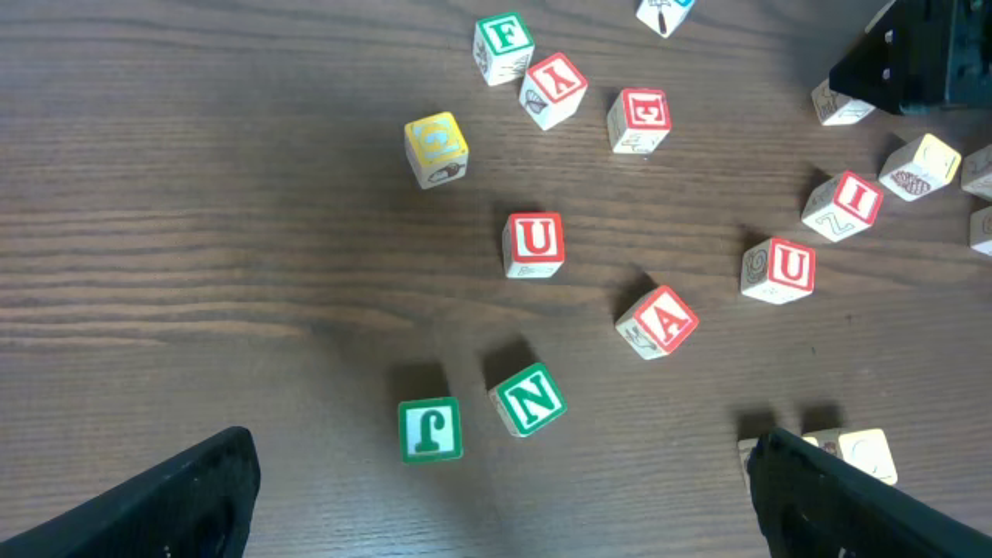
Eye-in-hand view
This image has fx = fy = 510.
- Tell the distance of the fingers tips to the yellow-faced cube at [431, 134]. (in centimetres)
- about 23.7 centimetres
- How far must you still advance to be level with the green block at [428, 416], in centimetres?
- about 12.6 centimetres
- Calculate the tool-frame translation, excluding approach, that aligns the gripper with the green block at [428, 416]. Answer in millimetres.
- left: 35 millimetres / down: 100 millimetres
